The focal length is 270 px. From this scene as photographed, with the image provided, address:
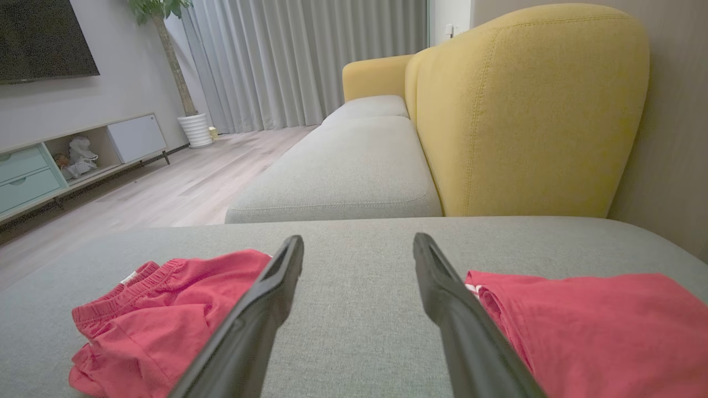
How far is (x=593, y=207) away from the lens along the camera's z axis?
51.3 centimetres

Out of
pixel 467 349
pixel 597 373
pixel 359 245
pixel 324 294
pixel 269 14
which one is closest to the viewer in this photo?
pixel 467 349

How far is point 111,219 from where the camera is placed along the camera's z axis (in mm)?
1624

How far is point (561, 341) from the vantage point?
7.87 inches

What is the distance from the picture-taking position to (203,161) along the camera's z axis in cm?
262.7

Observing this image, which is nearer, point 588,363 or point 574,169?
point 588,363

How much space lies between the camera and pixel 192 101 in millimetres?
3219

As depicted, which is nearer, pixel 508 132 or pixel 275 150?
pixel 508 132

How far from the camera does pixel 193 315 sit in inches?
9.76

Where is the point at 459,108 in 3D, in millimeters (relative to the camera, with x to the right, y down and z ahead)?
(203, -218, 523)

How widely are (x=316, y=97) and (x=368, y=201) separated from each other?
3.422m

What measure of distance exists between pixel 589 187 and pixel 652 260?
21.6 cm

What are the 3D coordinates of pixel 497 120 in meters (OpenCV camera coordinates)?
(0.248, -0.175, 0.467)

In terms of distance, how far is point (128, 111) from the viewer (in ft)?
8.442

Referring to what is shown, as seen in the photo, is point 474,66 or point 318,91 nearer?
point 474,66

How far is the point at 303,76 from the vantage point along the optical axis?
3.510m

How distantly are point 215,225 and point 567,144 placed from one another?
0.662m

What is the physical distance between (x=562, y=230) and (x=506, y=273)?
0.161 meters

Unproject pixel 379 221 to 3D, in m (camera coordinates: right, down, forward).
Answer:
(0.044, 0.002, 0.483)

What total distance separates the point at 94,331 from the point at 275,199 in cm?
47.9

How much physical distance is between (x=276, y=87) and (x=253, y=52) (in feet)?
1.576

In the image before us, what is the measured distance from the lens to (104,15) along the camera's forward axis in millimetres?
2319

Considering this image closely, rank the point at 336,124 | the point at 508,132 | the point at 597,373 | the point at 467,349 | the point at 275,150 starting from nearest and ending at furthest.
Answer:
the point at 467,349
the point at 597,373
the point at 508,132
the point at 336,124
the point at 275,150
